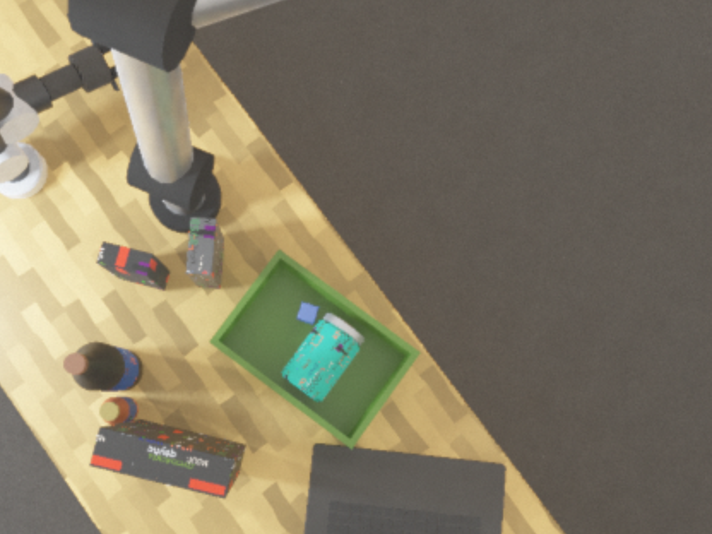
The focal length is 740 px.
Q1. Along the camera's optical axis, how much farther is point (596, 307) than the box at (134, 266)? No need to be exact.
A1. around 0.9 m

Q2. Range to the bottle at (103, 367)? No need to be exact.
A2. around 1.1 m

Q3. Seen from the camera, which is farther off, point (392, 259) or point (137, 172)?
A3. point (392, 259)

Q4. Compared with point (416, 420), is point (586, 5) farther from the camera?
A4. yes

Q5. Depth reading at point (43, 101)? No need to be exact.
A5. around 1.2 m

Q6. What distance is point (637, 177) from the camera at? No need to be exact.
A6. around 2.1 m

